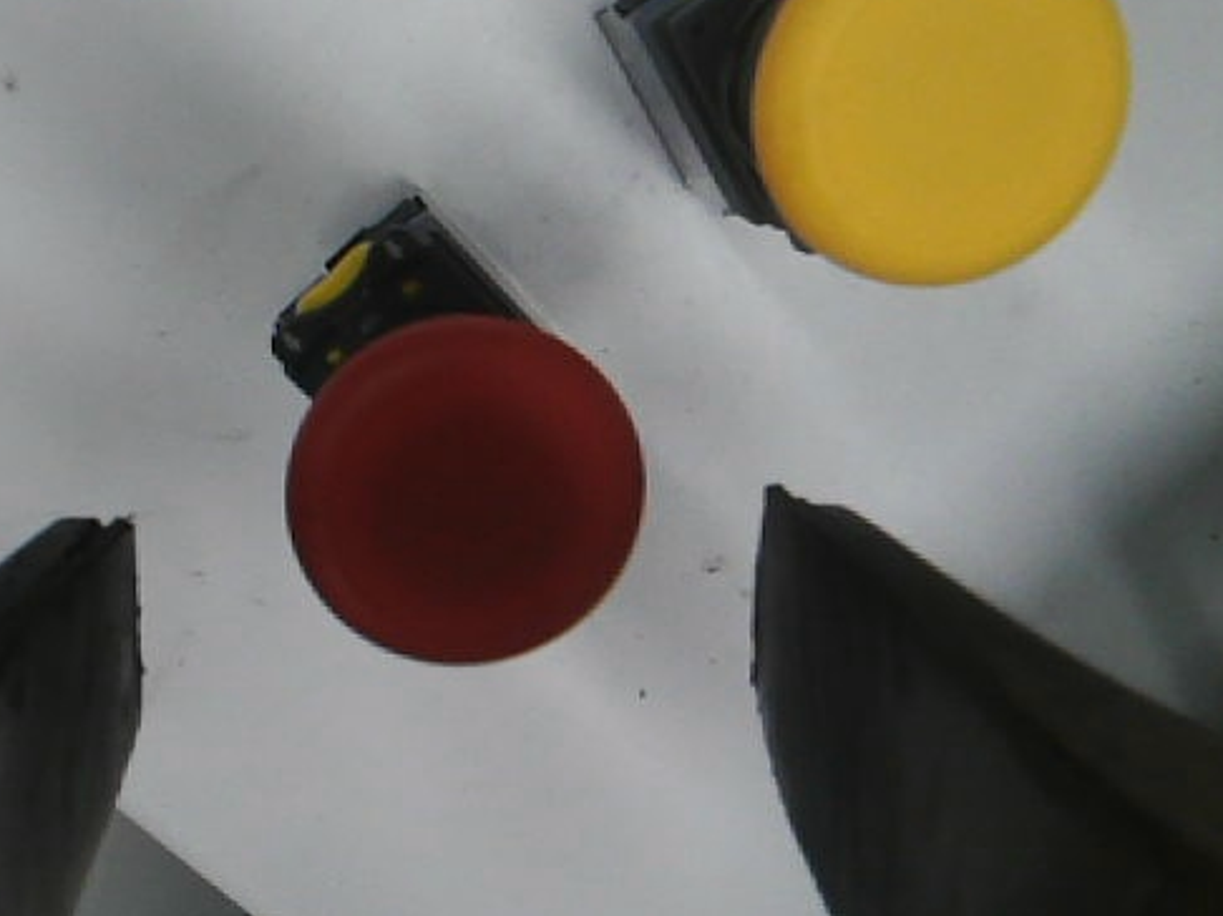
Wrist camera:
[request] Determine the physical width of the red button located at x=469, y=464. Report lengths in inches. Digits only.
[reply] 1.5
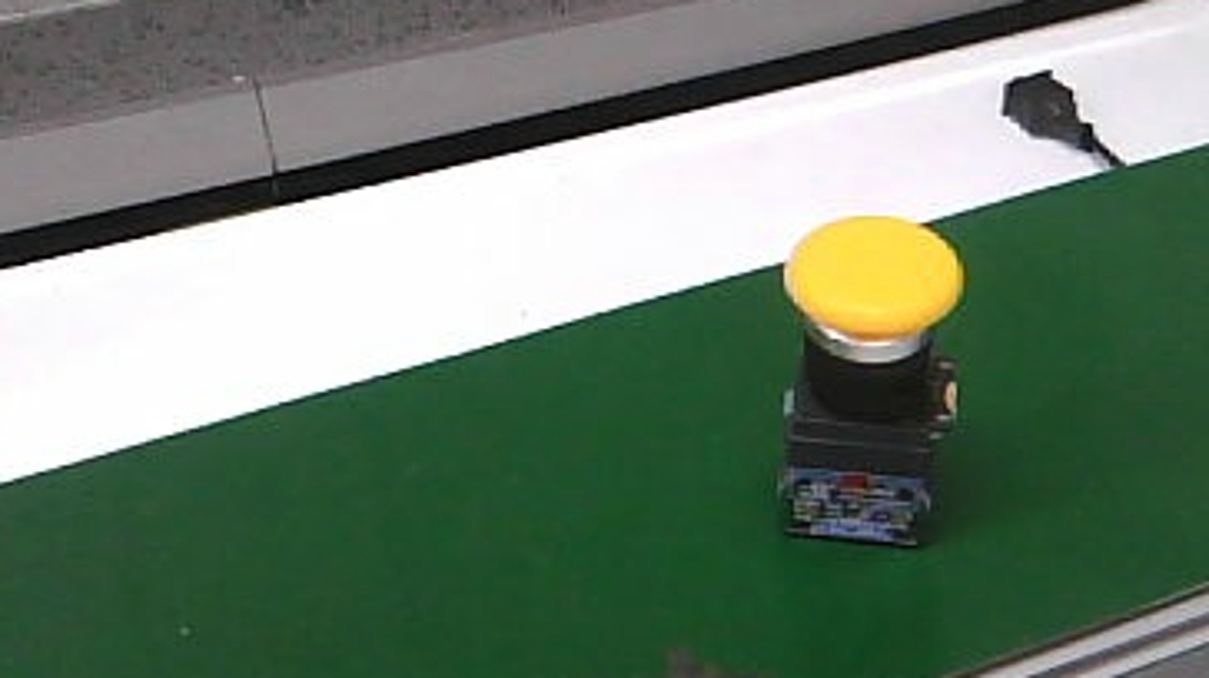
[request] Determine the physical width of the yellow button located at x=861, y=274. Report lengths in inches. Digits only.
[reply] 1.4
